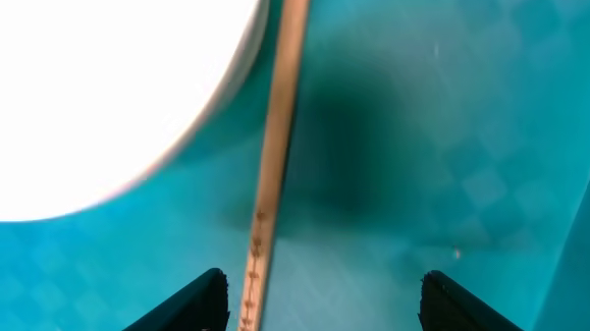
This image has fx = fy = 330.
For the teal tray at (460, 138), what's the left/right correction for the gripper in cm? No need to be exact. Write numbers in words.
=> right four centimetres
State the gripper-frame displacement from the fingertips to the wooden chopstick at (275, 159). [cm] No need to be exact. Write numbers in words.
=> left two centimetres, up three centimetres, forward three centimetres
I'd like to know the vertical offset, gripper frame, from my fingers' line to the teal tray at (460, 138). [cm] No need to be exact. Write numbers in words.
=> up four centimetres
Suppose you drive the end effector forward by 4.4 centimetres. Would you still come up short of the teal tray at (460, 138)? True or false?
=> false
